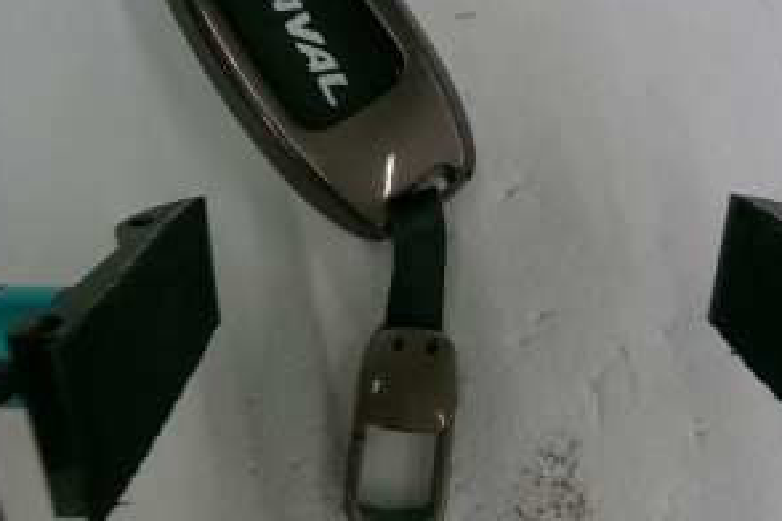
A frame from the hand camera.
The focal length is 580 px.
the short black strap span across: 0.010 m
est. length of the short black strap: 0.027 m
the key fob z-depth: 0.115 m
